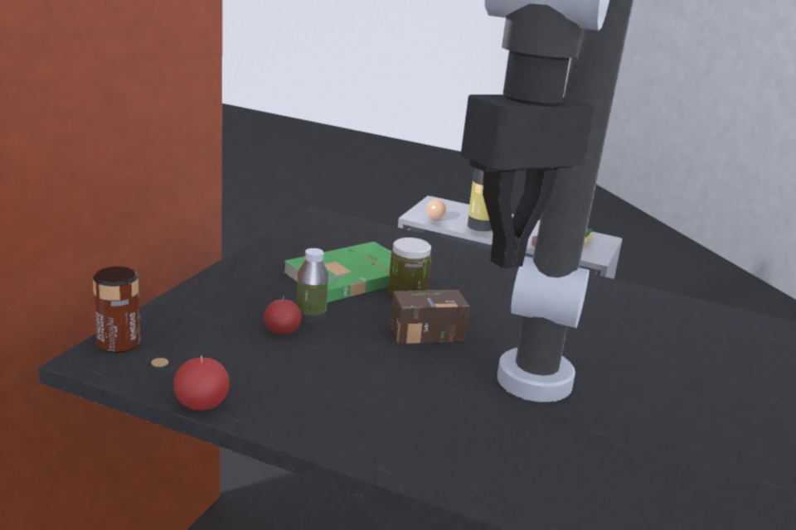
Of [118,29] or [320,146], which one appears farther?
[320,146]

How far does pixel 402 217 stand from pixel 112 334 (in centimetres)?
163.9

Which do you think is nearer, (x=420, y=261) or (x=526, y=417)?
(x=526, y=417)

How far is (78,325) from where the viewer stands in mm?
1755

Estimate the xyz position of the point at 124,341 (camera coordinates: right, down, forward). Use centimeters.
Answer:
(-42.3, 11.9, 135.5)

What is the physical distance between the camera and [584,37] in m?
1.220

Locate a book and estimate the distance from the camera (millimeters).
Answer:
[351, 269], 1668 millimeters

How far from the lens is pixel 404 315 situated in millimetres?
1446

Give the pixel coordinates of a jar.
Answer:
(410, 265)

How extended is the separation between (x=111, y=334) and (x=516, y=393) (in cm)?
62.7

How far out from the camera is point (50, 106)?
5.077 feet

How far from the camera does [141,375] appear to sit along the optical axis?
1310mm

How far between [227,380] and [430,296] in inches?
15.88

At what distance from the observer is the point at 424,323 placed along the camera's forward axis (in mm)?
1462

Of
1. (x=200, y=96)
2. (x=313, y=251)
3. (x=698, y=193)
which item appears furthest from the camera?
(x=698, y=193)

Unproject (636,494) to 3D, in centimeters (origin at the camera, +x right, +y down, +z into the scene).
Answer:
(31.3, 30.2, 115.0)

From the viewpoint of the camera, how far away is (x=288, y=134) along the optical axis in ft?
19.538

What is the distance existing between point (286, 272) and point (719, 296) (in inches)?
116.58

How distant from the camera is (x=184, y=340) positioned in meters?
1.415
